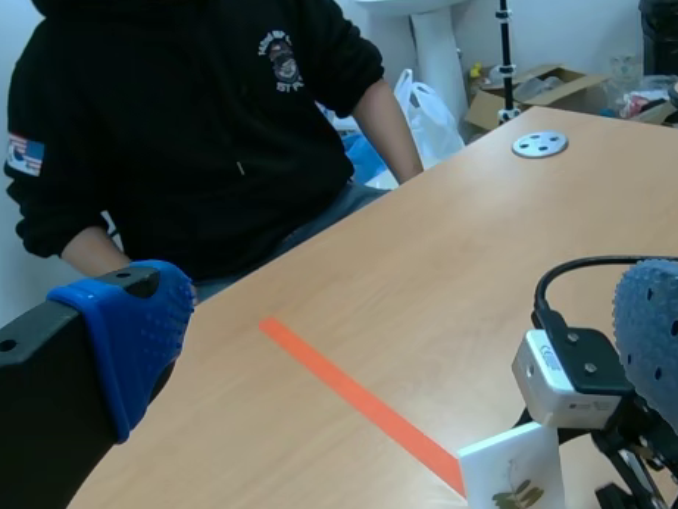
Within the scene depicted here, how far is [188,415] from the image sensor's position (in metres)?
0.53

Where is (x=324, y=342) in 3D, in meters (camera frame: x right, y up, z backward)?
(-0.014, -0.087, -0.575)

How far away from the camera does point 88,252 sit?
0.95 metres

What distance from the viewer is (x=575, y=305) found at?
20.98 inches

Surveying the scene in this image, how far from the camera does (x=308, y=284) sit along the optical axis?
66.5 cm

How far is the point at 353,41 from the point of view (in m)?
1.02

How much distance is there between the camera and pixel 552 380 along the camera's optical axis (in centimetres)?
24.4

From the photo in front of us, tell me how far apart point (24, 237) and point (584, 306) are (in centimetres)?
83.1

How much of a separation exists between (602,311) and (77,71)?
2.440 feet

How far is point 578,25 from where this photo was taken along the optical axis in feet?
7.83

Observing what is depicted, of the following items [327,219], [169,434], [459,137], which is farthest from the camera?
[459,137]

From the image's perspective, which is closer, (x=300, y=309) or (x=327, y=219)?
(x=300, y=309)

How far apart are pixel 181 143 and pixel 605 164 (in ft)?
1.97

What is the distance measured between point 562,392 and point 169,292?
18.6 cm

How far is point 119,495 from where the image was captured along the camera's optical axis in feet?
1.56

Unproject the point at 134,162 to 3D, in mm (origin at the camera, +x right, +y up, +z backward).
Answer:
(-310, 140, -886)

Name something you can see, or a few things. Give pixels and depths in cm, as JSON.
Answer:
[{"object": "compound-leaf card", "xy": [514, 487], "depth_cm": 34.1}, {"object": "desk", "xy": [252, 484], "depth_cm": 45.3}]

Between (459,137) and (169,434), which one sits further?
(459,137)
